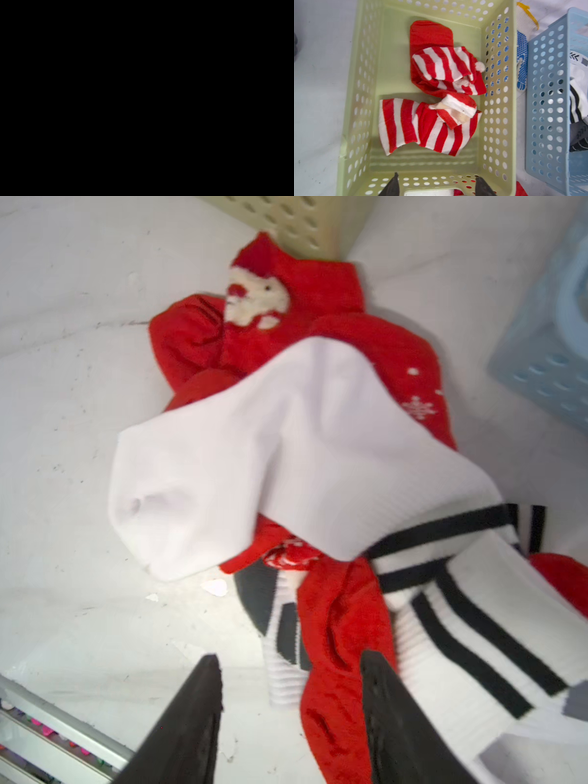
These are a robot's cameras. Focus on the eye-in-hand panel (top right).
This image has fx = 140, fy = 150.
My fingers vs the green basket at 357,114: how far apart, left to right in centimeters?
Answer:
left 10 centimetres
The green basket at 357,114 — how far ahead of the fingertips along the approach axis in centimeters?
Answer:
about 8 centimetres
